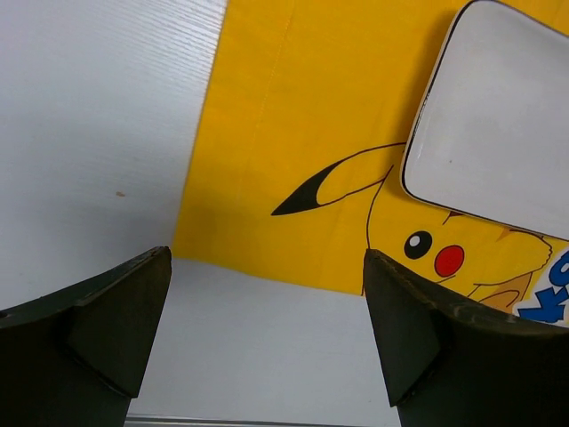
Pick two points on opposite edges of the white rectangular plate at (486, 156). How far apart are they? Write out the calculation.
Real size ≈ 15.6 cm
Edge pixels: (481, 216), (534, 20)
Apparent size = √((534 − 481)² + (216 − 20)²) = 203 px
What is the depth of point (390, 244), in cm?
32.8
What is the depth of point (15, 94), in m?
0.228
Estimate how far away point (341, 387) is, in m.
0.375
